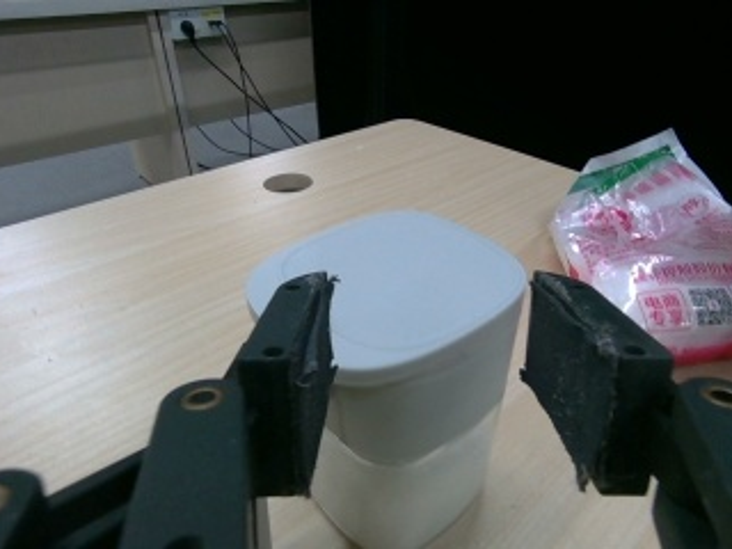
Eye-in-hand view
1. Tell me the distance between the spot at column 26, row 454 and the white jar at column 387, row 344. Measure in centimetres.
21.0 centimetres
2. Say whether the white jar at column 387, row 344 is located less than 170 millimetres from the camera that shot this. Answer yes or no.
Yes
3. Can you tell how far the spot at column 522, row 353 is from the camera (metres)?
0.293 metres
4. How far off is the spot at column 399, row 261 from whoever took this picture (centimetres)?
17.1 centimetres
